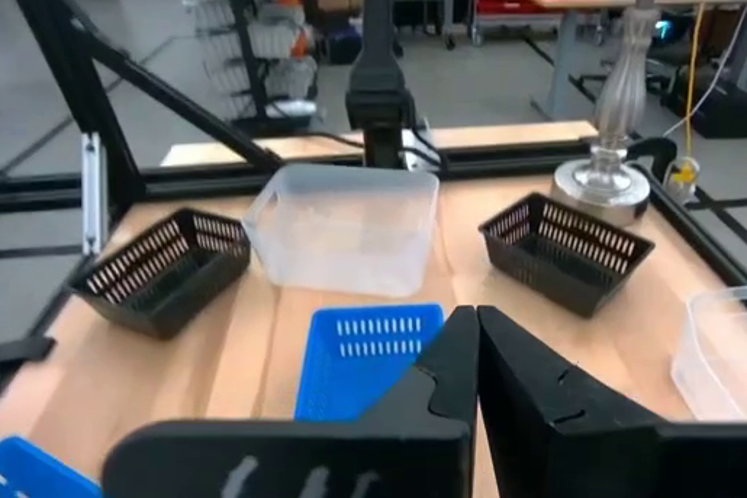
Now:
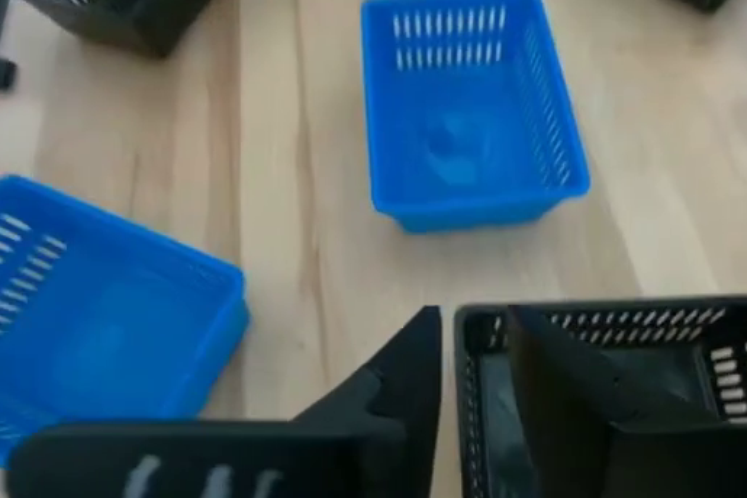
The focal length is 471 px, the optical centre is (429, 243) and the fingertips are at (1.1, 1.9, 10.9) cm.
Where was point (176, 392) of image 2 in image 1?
out of view
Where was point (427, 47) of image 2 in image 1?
[363, 342]
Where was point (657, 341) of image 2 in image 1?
out of view
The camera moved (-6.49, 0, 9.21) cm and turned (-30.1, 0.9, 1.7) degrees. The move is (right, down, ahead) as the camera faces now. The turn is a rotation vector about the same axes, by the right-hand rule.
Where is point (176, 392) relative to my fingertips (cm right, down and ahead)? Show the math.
In image 1: out of view, so can't triangulate
Estimated depth ≈ 20.4 cm
Right of the camera = (x - centre x) × depth / focal length = (176 - 429) × 20.4 / 471 = -11.0 cm
Down from the camera = (y - centre y) × depth / focal length = (392 - 243) × 20.4 / 471 = 6.5 cm
From the fingertips = (right, down, depth) - fingertips = (-11.0, 6.5, 20.4) - (1.1, 1.9, 10.9) = (-12.1, 4.6, 9.5) cm
Between the fingers? no
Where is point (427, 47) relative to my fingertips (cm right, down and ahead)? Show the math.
In image 1: (363, 342)
Lens distortion: small
Without the rotation = (363, 342) rotated by (30.1, -0.9, -1.7) degrees = (352, 90)
Shift in x = 352 - 427 = -75 px
Pixels from centre = 352 - 429 = -77 px
Depth = (focal length × move right - pixels from centre × move ahead) / shift = (471 × (-6.49) - (-77) × 9.21) / (-75) = (-3056.79 - (-709.17)) / (-75) = -2347.62 / (-75) = 31.3 cm
Right of the camera = (x - centre x) × depth / focal length = (427 - 429) × 31.3 / 471 = -0.1 cm
Down from the camera = (y - centre y) × depth / focal length = (47 - 243) × 31.3 / 471 = -13.0 cm
From the fingertips = (right, down, depth) - fingertips = (-0.1, -13.0, 31.3) - (1.1, 1.9, 10.9) = (-1.2, -14.9, 20.4) cm
Between the fingers? no
